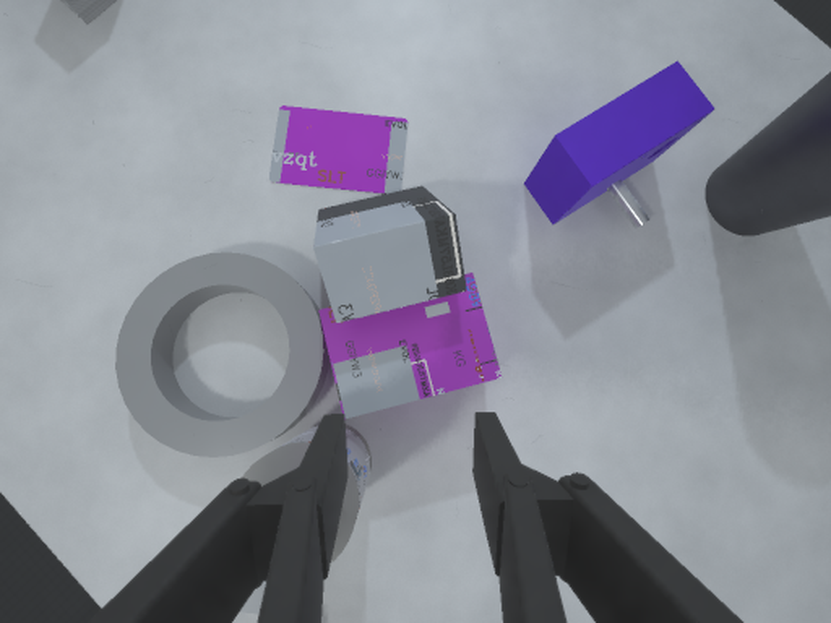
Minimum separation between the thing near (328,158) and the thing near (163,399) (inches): 2.2
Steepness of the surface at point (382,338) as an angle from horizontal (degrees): 0
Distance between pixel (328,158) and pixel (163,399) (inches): 6.9
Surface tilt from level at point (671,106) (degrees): 0
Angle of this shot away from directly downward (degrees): 9
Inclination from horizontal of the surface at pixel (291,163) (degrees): 0
